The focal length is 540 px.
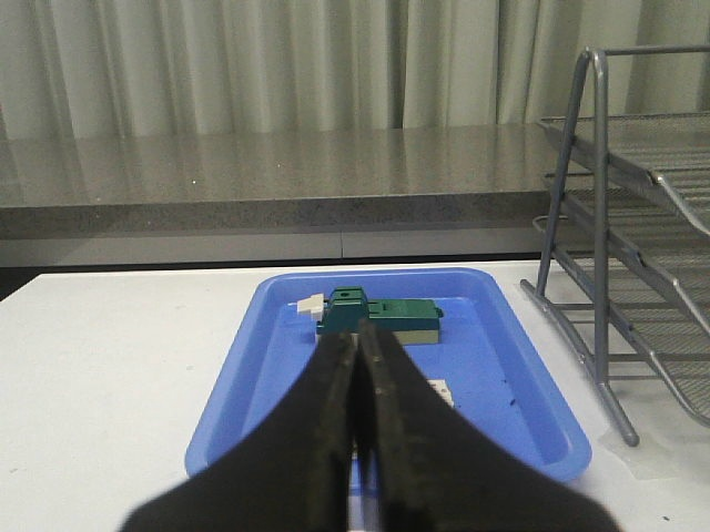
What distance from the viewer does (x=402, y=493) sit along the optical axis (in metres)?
0.06

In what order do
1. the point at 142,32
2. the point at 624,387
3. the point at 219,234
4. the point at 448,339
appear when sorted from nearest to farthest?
the point at 624,387 → the point at 448,339 → the point at 219,234 → the point at 142,32

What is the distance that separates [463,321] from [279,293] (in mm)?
208

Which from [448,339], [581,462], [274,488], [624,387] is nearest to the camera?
[274,488]

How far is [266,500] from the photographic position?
6.1cm

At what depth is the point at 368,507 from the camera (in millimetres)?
88

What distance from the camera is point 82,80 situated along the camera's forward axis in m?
1.21

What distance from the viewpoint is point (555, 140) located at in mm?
568

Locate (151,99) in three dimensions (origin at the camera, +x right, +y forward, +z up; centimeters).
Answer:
(-46.3, 124.1, 32.2)

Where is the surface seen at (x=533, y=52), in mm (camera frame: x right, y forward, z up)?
(380, 1174, 405)

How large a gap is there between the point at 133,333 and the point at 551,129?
0.49m

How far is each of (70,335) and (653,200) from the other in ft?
1.86

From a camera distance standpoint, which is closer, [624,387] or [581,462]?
[581,462]

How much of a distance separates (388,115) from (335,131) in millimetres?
125

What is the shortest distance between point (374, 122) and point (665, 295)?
36.92 inches

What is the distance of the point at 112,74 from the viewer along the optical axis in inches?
48.75

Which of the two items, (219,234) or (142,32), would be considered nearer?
(219,234)

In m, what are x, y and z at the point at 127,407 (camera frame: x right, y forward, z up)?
(-0.194, 0.466, -0.141)

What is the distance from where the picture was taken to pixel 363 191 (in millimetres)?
732

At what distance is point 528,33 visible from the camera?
1154 mm

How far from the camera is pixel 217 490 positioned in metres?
0.06

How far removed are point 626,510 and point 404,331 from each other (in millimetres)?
237

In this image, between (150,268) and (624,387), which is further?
(150,268)
